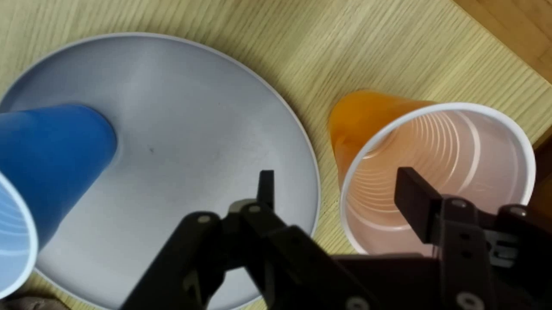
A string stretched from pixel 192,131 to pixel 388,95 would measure 5.9 inches.
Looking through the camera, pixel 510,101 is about 10.1 inches away.
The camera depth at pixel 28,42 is 8.8 inches.
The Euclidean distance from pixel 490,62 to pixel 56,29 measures 12.7 inches.
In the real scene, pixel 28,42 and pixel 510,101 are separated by 14.6 inches, point to point.
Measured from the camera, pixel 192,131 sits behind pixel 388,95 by 1.7 inches.
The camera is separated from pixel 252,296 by 12.2 inches.
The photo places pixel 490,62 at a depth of 9.7 inches.
